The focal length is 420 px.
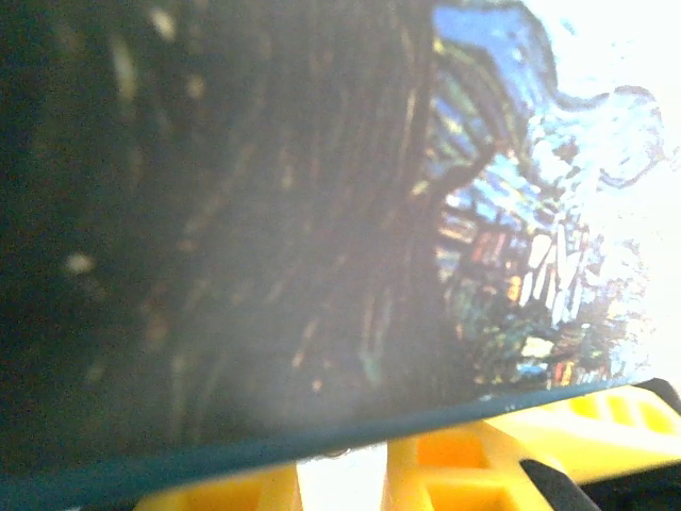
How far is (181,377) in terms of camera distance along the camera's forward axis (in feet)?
0.167

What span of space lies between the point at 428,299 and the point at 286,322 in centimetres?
2.4

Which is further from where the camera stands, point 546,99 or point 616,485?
point 616,485

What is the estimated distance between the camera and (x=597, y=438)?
0.403 feet

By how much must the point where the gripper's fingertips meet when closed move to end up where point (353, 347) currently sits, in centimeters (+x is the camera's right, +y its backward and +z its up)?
(0.2, 3.2, 2.1)

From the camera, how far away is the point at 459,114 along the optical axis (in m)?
0.065

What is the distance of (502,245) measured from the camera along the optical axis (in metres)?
0.075

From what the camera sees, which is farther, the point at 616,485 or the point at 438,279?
the point at 616,485

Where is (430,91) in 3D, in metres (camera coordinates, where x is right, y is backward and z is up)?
(0.014, -0.062, 0.024)

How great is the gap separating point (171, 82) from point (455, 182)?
44 millimetres

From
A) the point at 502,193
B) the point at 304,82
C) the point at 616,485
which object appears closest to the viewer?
the point at 304,82

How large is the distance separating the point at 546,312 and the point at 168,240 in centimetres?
7.3

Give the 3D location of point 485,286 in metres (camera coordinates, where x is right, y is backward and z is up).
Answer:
(0.027, -0.074, -0.005)

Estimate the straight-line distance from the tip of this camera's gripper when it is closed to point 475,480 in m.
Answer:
0.040

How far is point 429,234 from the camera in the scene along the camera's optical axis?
6.6 cm

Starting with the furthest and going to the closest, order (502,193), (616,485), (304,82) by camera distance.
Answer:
(616,485)
(502,193)
(304,82)

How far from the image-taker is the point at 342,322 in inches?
2.38

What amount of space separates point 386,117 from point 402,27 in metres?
0.013

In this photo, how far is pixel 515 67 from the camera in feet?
0.227

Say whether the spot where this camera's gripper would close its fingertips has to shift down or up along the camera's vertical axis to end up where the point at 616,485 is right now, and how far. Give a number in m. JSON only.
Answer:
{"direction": "down", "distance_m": 0.049}

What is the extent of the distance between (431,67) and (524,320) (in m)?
0.051

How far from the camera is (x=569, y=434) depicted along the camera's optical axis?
121 mm

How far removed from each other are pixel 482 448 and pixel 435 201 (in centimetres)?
4.0

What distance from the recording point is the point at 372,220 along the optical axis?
61 millimetres

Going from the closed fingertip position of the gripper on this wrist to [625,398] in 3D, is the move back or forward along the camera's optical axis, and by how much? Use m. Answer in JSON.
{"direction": "forward", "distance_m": 0.039}

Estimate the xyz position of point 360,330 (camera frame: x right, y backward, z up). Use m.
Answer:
(0.004, -0.062, -0.011)
